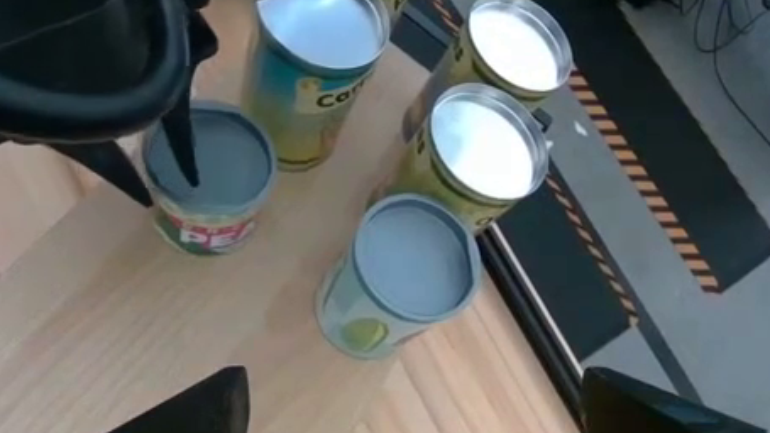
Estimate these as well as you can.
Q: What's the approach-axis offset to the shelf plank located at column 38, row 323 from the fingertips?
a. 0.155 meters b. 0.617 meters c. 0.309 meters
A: a.
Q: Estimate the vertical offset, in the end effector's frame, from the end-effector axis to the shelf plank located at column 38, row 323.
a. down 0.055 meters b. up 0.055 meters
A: a.
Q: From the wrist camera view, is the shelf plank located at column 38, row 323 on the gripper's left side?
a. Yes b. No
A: a.
